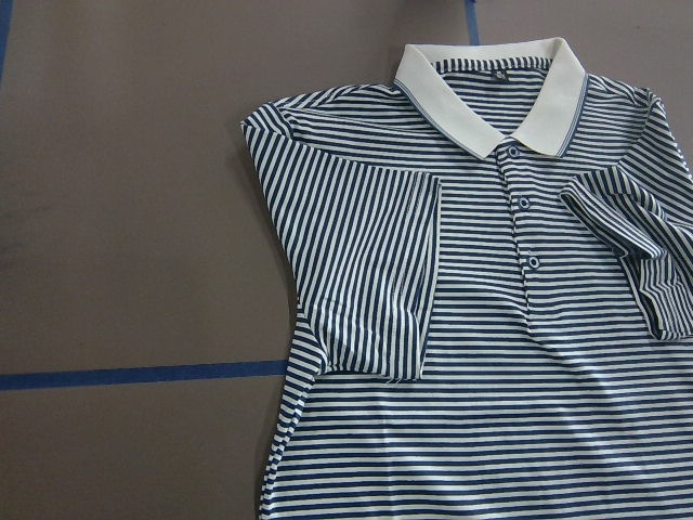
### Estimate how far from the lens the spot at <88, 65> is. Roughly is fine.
16 in

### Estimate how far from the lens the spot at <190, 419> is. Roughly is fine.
13 in

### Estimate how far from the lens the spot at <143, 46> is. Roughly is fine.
16 in

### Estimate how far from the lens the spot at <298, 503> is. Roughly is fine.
13 in

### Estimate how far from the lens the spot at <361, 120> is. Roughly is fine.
17 in

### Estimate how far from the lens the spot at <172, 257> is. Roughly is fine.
14 in

